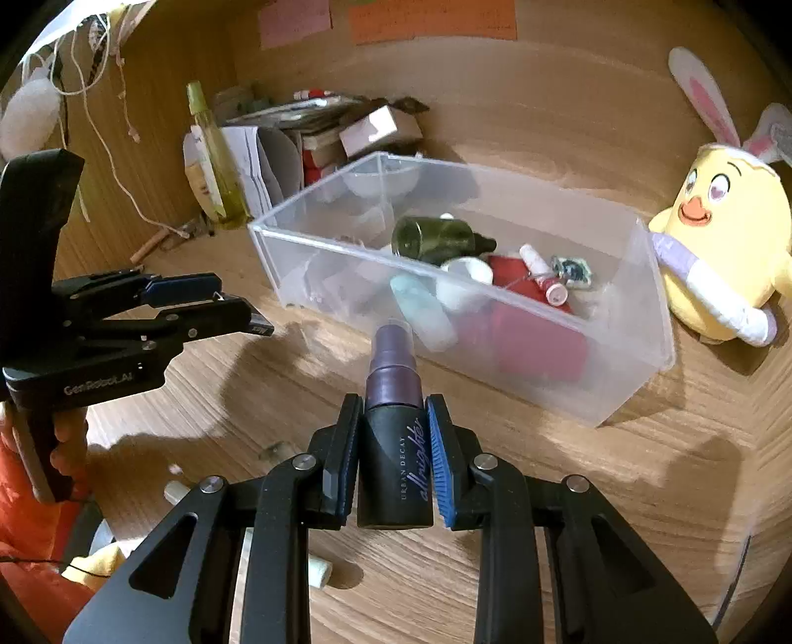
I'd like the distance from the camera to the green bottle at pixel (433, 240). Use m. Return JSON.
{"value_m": 0.208}
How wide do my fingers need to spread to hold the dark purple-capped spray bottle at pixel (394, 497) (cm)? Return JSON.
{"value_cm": 2.3}
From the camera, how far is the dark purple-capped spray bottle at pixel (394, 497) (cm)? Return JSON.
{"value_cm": 8.3}
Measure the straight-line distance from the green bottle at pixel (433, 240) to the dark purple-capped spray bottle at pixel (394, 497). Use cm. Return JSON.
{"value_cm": 17.1}
